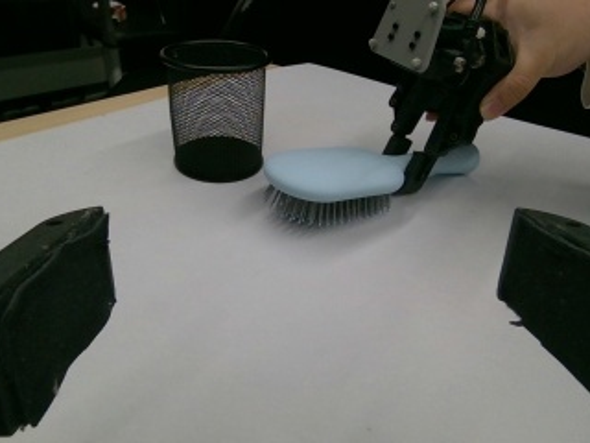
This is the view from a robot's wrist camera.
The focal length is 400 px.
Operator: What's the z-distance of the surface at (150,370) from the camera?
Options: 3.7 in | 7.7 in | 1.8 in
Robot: 7.7 in
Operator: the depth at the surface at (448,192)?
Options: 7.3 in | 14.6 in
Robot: 14.6 in
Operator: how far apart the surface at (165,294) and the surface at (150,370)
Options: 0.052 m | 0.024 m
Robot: 0.052 m
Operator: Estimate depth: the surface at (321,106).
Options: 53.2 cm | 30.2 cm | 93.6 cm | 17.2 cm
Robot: 53.2 cm
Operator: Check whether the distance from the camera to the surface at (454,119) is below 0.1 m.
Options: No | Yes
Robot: No
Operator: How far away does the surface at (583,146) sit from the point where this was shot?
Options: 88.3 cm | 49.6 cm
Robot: 49.6 cm
